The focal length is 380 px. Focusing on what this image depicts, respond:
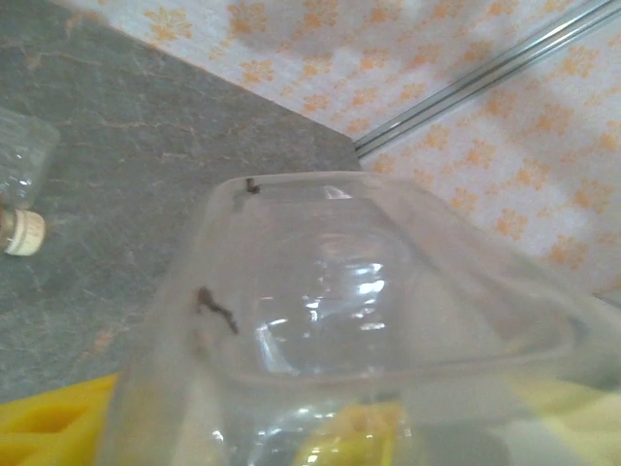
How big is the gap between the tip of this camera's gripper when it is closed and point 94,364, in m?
0.269

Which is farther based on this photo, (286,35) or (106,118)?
(286,35)

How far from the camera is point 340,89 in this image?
653 millimetres

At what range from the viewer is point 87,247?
0.323m

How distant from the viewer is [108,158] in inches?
14.42

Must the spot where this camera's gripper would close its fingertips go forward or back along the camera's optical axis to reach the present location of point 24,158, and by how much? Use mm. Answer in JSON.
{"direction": "forward", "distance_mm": 155}

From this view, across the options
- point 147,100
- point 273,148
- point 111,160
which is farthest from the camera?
point 273,148

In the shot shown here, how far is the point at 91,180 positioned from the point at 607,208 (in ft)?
2.290

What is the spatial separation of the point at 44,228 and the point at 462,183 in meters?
0.666

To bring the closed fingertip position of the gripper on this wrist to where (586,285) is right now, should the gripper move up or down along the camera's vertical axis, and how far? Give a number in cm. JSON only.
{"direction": "down", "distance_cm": 4.6}

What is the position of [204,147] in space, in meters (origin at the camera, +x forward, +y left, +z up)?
(0.473, 0.126, 0.108)

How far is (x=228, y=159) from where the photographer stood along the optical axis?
498 millimetres

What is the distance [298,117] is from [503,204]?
39.4 cm

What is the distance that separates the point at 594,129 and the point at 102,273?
2.338ft

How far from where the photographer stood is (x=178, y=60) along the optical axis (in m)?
0.492

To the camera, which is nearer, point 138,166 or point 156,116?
point 138,166

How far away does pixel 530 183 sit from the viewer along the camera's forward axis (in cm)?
64.7

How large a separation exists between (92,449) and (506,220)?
72.0cm

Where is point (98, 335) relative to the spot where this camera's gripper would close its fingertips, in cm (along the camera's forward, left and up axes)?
(21.1, 16.8, -4.7)

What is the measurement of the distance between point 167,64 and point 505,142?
56.9cm

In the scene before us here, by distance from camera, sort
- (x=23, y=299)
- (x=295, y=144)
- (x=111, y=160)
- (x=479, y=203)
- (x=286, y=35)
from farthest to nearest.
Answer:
(x=479, y=203) → (x=295, y=144) → (x=286, y=35) → (x=111, y=160) → (x=23, y=299)

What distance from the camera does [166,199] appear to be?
401 mm

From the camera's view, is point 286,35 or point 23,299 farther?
point 286,35

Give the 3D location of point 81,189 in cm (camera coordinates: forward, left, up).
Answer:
(33.6, 19.9, 3.9)

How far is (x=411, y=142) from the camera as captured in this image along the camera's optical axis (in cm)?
79.1

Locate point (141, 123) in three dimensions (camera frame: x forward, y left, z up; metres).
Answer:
(0.412, 0.179, 0.119)

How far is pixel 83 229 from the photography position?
325 mm
